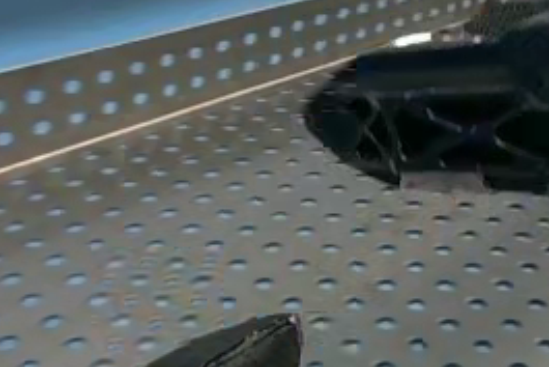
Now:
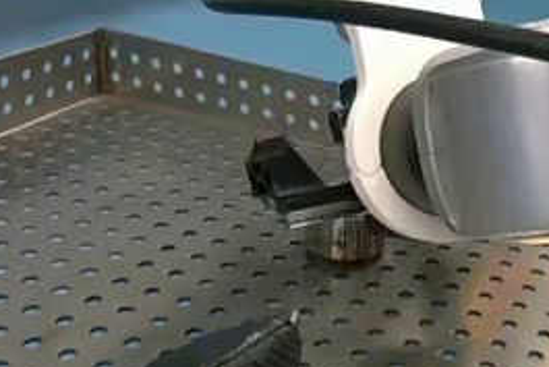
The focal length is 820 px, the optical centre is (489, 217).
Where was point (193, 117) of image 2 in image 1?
out of view
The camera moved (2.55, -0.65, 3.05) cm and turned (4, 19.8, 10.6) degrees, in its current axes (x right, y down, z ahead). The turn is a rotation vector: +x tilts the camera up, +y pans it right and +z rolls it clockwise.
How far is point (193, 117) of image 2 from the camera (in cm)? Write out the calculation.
Match in image 1: out of view, so can't triangulate
Depth by eye ≈ 45.1 cm
